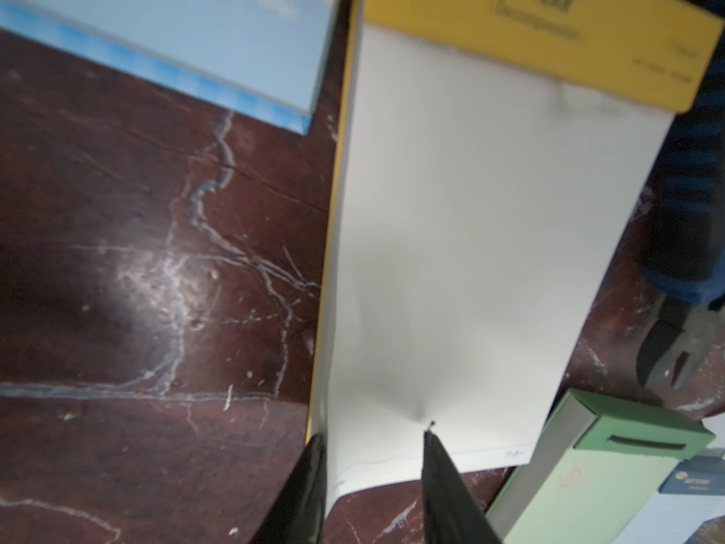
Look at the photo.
[request] Give the two-axis move, ignoring depth, that centers the gripper on the pale green page seen at (597, 487). Reply in plain English.
[reply] Approximately 109 millimeters to the right and 69 millimeters down.
[request] I need to line up with the yellow header seen at (634, 49). How far sideways? Reply in plain English.
[reply] 61 millimeters to the right, roughly.
[request] What up/down adjustment of the end effector, in its own frame, centers it on the yellow header seen at (634, 49)? Reply in plain English.
[reply] 99 millimeters up in the wrist view.
